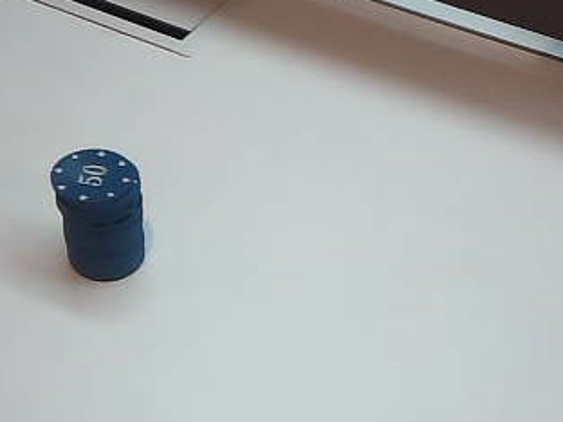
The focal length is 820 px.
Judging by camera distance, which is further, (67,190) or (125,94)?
(125,94)

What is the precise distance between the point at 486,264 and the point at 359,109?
0.153 m

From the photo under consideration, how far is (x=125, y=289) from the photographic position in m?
0.421

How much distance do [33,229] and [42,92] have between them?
124 mm

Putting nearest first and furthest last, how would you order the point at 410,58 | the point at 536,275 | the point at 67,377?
the point at 67,377, the point at 536,275, the point at 410,58

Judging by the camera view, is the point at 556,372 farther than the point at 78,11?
No

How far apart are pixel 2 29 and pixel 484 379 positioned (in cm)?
40.1

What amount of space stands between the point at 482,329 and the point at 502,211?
3.81 inches

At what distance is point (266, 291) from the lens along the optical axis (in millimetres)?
429

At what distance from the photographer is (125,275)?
0.425 m

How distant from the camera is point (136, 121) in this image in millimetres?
522

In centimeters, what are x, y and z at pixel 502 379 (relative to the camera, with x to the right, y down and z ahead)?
(10.9, 8.3, 40.4)

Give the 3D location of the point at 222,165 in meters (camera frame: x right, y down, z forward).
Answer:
(-0.036, -0.028, 0.500)

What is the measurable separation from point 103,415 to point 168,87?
253mm

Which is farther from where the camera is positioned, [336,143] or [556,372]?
[336,143]

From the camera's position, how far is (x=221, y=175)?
1.616 feet

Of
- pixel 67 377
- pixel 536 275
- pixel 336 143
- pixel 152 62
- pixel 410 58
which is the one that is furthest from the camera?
pixel 410 58

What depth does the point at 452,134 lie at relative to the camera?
54.8cm

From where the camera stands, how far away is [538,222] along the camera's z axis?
49.1 cm

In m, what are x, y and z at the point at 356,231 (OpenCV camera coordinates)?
(0.043, 0.012, 0.469)

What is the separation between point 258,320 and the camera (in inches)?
16.36

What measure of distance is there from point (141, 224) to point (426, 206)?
17.4 cm

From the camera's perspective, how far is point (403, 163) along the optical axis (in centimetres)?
52.0
